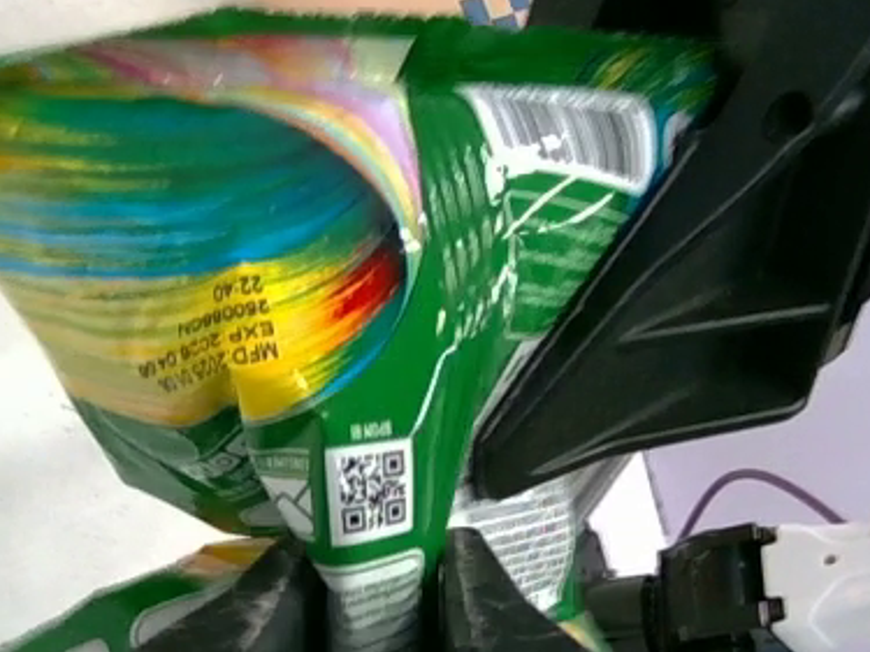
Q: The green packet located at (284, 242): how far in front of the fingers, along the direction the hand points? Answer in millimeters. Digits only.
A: 6
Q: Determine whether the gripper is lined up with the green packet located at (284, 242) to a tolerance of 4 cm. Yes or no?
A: No
